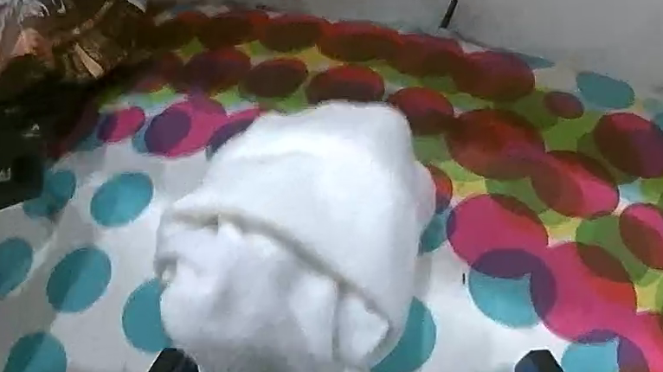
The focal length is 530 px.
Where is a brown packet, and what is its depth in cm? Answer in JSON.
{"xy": [75, 20], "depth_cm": 18.1}
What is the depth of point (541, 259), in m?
0.144
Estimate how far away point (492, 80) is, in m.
0.195
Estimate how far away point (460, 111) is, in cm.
18.5
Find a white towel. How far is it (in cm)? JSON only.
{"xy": [286, 261], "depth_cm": 9.8}
